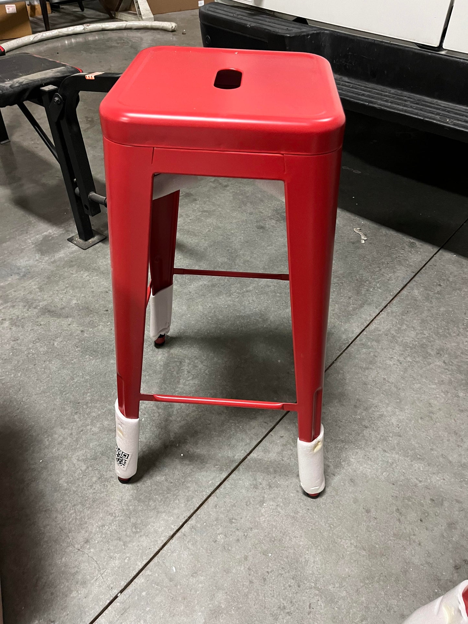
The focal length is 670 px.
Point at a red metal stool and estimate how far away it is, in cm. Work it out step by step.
Position in the image: (221, 143)
Opposite edges: (221, 50), (302, 487)
Apparent span = √((302 - 221)² + (487 - 50)²) = 444 px
Actual span ≈ 68.1 cm
Distance from the camera = focal length × actual span / apparent span = 670 × 68.1 / 444 = 102.8 cm
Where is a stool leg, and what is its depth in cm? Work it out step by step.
Position in the image: (310, 297)
Opposite edges: (310, 157), (310, 494)
Apparent span = 494 - 157 = 337 px
Actual span ≈ 53.3 cm
Distance from the camera = focal length × actual span / apparent span = 670 × 53.3 / 337 = 106.0 cm
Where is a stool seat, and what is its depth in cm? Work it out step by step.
Position in the image: (225, 102)
Opposite edges: (105, 98), (341, 108)
Apparent span = √((341 - 105)² + (108 - 98)²) = 236 px
Actual span ≈ 34.6 cm
Distance from the camera = focal length × actual span / apparent span = 670 × 34.6 / 236 = 98.2 cm
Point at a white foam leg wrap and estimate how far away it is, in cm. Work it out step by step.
Position in the image: (126, 444)
Opposite edges: (117, 401), (127, 478)
Apparent span = √((127 - 117)² + (478 - 401)²) = 78 px
Actual span ≈ 14.8 cm
Distance from the camera = focal length × actual span / apparent span = 670 × 14.8 / 78 = 127.1 cm
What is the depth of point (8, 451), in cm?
138.3
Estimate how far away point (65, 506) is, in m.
1.277
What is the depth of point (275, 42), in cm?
185.3
